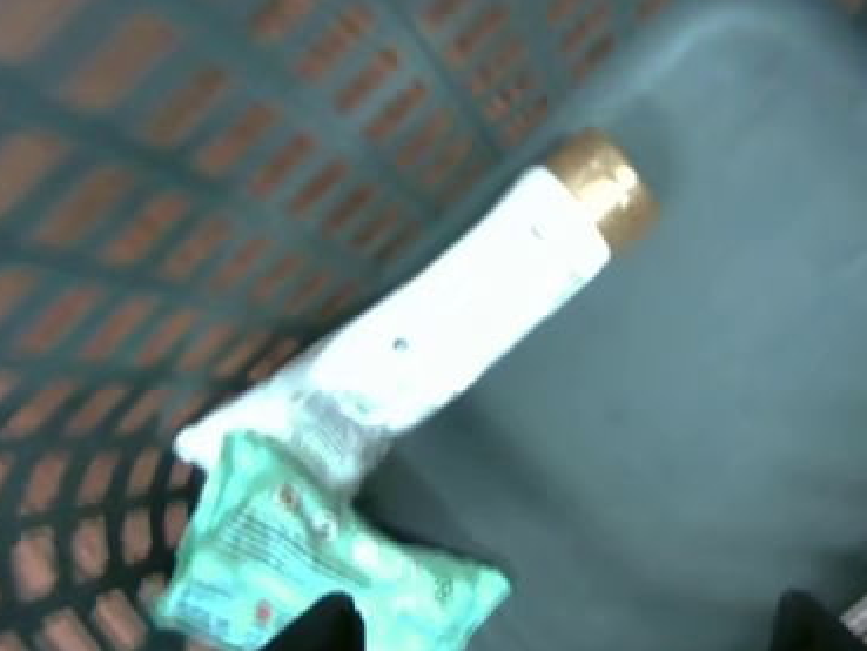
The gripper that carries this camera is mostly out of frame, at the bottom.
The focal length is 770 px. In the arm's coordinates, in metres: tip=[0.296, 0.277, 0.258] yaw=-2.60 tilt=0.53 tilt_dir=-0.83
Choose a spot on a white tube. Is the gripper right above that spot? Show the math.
White tube: pixel (478, 304)
Going straight down, the gripper lands at: (611, 476)
Offset right in the image ≈ -0.049 m
Offset up in the image ≈ 0.068 m
Image right, in the arm's axes = (cos(yaw), sin(yaw)) = (cos(-2.60), sin(-2.60)) = (-0.857, -0.516)
Image up, in the arm's axes = (-sin(yaw), cos(yaw)) = (0.516, -0.857)
Move = offset right · image right + offset up · image up = -0.049 · (-0.857, -0.516) + 0.068 · (0.516, -0.857) = (0.077, -0.033) m
Target = tip + move = (0.296, 0.277) + (0.077, -0.033) = (0.373, 0.244) m
Distance to move = √(0.077² + (-0.033)²) = 0.084 m
Lined up (within 0.02 m)? 0.084 ≥ 0.02, so no
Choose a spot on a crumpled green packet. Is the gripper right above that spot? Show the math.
Crumpled green packet: pixel (325, 574)
Going straight down, the gripper lands at: (611, 476)
Offset right in the image ≈ -0.110 m
Offset up in the image ≈ -0.037 m
Image right, in the arm's axes = (cos(yaw), sin(yaw)) = (cos(-2.60), sin(-2.60)) = (-0.857, -0.516)
Image up, in the arm's axes = (-sin(yaw), cos(yaw)) = (0.516, -0.857)
Move = offset right · image right + offset up · image up = -0.110 · (-0.857, -0.516) + (-0.037) · (0.516, -0.857) = (0.075, 0.088) m
Target = tip + move = (0.296, 0.277) + (0.075, 0.088) = (0.371, 0.365) m
Distance to move = √(0.075² + 0.088²) = 0.116 m
Lined up (within 0.02 m)? 0.116 ≥ 0.02, so no
